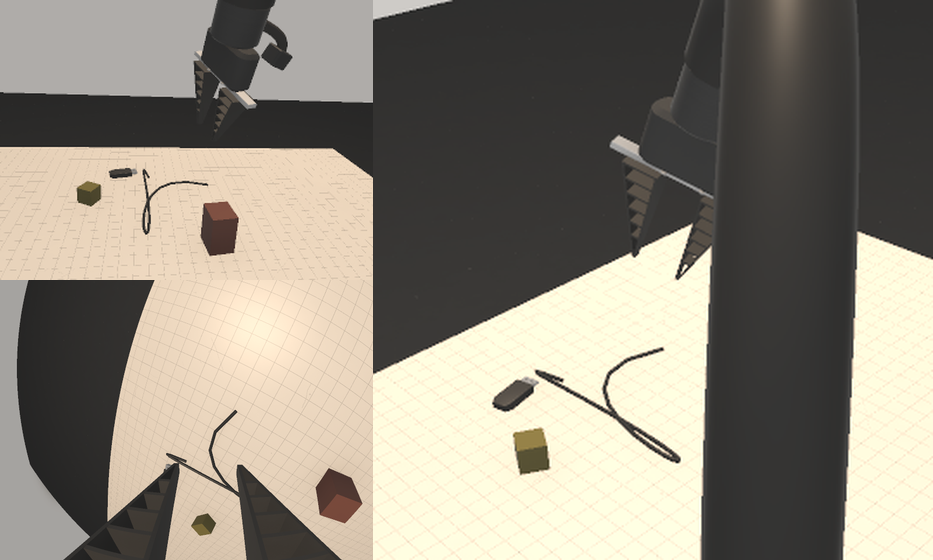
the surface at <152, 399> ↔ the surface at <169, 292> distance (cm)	13.6
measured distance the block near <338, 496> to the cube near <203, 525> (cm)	18.4
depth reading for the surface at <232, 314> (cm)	17.1
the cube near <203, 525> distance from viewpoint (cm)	24.9
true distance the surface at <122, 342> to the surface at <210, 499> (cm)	149.6
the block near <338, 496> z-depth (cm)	12.8
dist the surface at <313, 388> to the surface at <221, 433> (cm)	11.3
